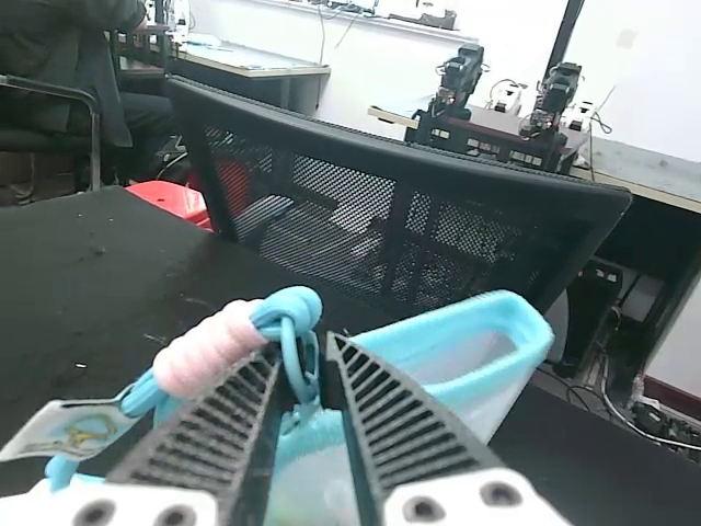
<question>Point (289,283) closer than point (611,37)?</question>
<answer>Yes.</answer>
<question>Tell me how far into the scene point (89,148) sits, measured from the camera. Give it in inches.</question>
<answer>59.1</answer>
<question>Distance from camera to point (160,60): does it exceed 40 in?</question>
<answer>Yes.</answer>
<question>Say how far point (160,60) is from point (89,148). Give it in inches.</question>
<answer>22.5</answer>
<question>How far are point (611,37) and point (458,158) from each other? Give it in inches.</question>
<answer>51.7</answer>
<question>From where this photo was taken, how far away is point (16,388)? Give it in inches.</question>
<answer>15.3</answer>
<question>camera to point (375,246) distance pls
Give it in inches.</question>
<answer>21.5</answer>
